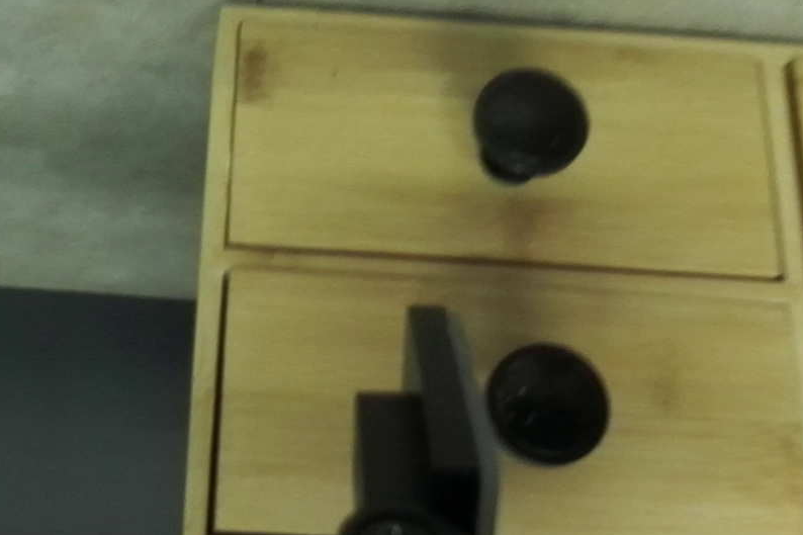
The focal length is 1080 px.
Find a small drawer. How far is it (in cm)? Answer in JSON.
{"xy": [362, 178], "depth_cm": 29.4}
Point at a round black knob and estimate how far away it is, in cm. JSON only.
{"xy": [531, 117], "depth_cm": 28.0}
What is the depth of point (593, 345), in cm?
28.2
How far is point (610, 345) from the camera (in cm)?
28.2
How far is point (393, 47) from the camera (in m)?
0.309
